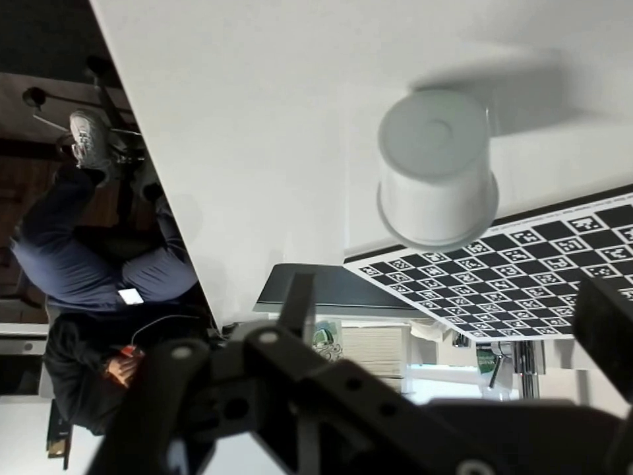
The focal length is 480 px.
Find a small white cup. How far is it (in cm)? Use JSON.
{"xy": [438, 190], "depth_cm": 16.0}
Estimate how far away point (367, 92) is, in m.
0.173
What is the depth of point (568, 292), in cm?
38.2
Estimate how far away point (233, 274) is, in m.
0.579
